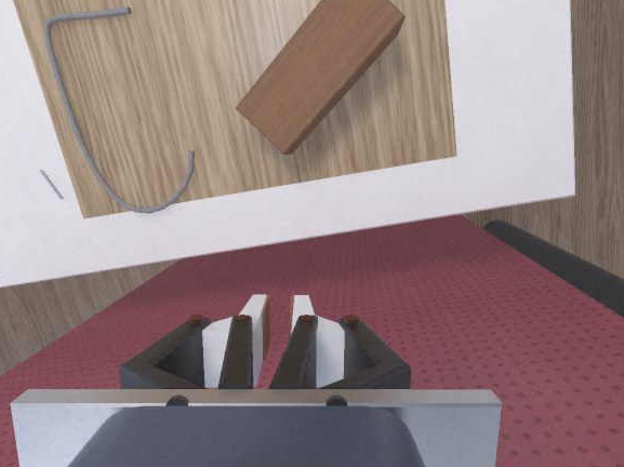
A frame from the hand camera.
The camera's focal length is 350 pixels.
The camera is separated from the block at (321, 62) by 0.260 metres.
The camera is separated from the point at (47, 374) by 0.373 metres.
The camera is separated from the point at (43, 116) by 0.340 metres.
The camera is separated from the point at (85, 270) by 0.375 metres.
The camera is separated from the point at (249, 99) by 0.272 metres.
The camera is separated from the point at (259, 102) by 0.271 metres.
